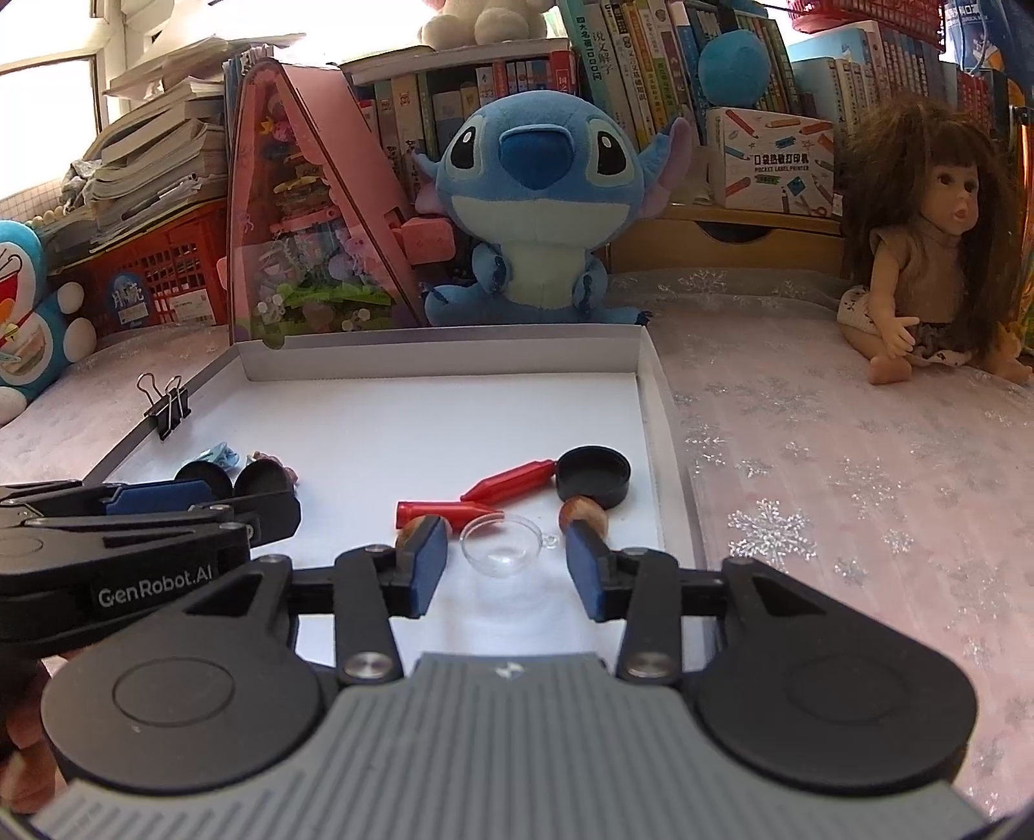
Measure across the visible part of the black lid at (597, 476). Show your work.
Actual size ≈ 3.4 cm
Endpoints: (554, 468), (629, 482)
Size in pixels = √((629 − 554)² + (482 − 468)²) = 76 px
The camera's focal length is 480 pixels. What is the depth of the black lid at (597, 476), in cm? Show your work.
Depth = focal length × actual size ÷ size in pixels = 480 × 3.4 ÷ 76 = 21.5 cm
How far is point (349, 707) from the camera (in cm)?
4.7
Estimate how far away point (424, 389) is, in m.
0.30
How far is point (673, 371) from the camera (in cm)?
30.2
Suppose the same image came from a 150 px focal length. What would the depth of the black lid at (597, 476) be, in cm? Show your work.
Depth = focal length × actual size ÷ size in pixels = 150 × 3.4 ÷ 76 = 6.7 cm
